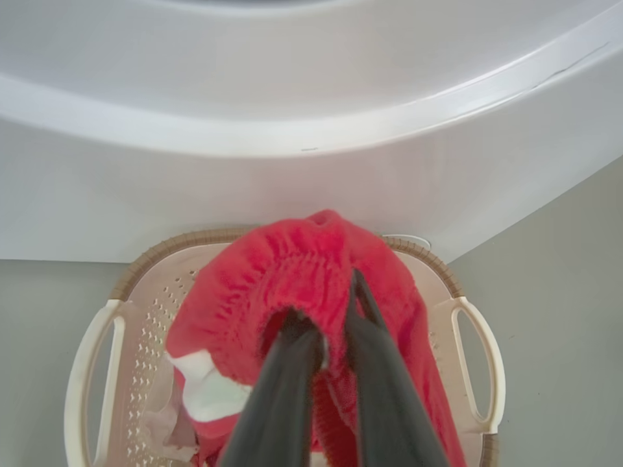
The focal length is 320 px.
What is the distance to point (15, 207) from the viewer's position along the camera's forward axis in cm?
23.2

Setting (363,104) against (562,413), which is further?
(562,413)

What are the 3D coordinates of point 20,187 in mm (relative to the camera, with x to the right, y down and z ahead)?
(-190, -30, 210)

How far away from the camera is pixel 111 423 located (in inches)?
9.48

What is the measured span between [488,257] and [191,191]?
462mm

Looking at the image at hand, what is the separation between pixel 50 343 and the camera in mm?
325

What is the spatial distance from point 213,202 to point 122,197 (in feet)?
0.199

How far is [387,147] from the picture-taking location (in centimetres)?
18.8

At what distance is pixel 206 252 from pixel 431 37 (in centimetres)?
22.3

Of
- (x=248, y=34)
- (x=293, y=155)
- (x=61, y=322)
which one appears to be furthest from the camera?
(x=61, y=322)

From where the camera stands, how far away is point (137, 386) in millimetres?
272

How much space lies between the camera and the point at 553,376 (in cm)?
42.9

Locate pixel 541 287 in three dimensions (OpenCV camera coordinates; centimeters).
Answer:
(37.6, 8.8, 49.3)

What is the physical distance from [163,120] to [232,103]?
4.2 cm

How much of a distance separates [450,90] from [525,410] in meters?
0.439

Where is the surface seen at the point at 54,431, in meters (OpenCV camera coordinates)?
(-0.237, 0.182, 0.297)

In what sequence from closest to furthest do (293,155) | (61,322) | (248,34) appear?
(248,34)
(293,155)
(61,322)

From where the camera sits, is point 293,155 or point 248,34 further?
point 293,155

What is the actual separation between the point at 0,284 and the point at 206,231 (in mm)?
251

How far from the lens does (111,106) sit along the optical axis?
172 mm

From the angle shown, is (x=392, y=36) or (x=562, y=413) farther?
(x=562, y=413)

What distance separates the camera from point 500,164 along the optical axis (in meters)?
0.206

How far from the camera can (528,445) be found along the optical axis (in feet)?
1.237
